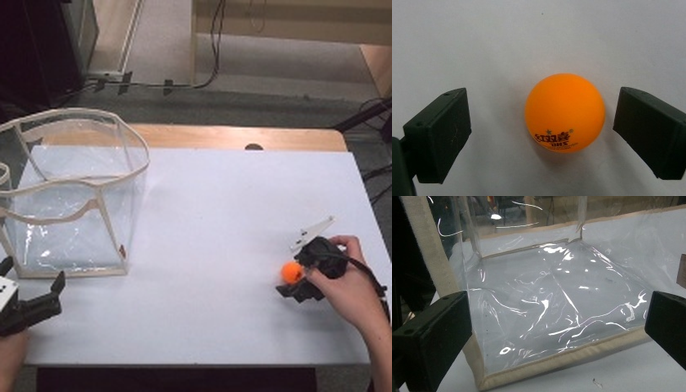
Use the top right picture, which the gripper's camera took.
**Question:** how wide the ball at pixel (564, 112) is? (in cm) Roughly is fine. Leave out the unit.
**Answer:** 4

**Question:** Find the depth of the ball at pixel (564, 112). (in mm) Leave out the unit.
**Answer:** 78

